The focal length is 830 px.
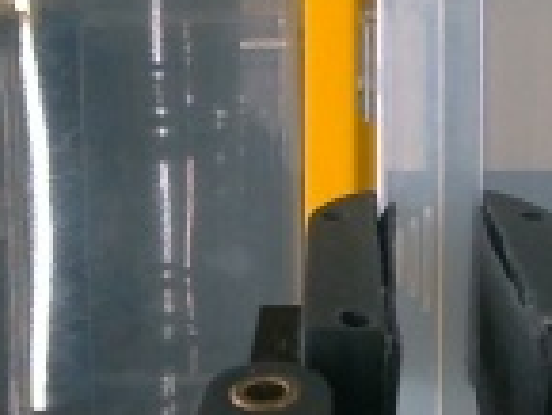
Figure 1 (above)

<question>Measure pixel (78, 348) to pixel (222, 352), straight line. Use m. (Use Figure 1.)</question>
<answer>0.035 m</answer>
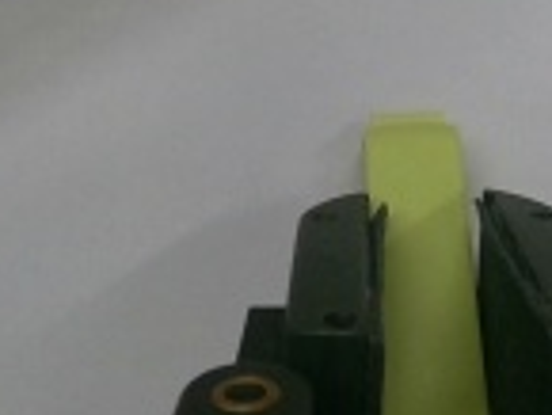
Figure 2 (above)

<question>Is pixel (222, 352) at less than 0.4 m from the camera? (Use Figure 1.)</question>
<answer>yes</answer>
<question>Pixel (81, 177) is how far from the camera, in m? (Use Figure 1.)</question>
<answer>0.198 m</answer>
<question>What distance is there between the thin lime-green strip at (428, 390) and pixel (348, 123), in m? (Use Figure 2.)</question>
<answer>0.050 m</answer>
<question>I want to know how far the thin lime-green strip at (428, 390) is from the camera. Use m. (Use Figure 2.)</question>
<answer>0.084 m</answer>
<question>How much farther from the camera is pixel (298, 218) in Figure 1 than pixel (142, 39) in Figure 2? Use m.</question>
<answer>0.061 m</answer>
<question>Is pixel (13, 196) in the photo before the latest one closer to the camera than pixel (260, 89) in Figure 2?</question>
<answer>no</answer>
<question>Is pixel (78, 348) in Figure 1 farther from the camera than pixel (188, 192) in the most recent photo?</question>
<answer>yes</answer>
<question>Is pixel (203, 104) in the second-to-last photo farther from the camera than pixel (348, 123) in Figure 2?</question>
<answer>yes</answer>
